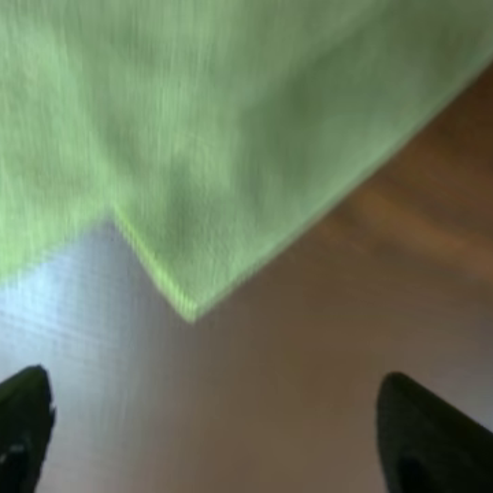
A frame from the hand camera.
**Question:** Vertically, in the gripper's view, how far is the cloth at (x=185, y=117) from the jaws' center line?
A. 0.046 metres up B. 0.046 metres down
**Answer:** A

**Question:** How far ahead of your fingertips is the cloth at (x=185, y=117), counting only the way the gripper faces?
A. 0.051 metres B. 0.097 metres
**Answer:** B

